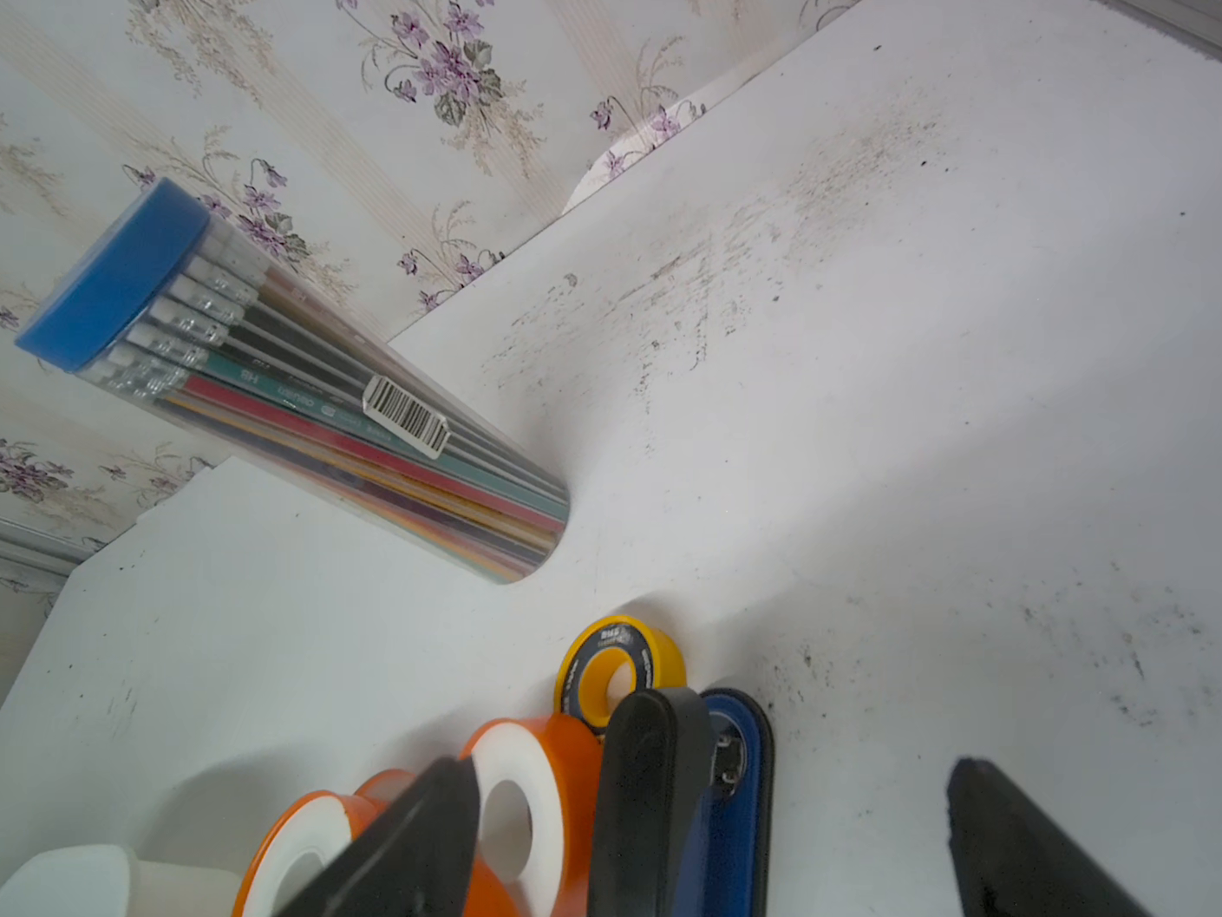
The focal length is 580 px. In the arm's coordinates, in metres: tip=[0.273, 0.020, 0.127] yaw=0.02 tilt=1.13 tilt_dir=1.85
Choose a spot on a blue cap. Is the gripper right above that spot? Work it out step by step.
Blue cap: at (112, 285)
Spot straight below the gripper: (884, 840)
Gap right in the image ≈ -0.162 m
Gap up in the image ≈ 0.124 m
Image right, in the arm's axes = (cos(yaw), sin(yaw)) = (cos(0.02), sin(0.02)) = (1.000, 0.020)
Image up, in the arm's axes = (-sin(yaw), cos(yaw)) = (-0.020, 1.000)
Move = gap right × image right + gap up × image up = -0.162 × (1.000, 0.020) + 0.124 × (-0.020, 1.000) = (-0.164, 0.121) m
New position = tip + move = (0.273, 0.020) + (-0.164, 0.121) = (0.109, 0.141) m
Distance to move = √((-0.164)² + 0.121²) = 0.204 m
Lined up (within 0.02 m)? 0.204 ≥ 0.02, so no
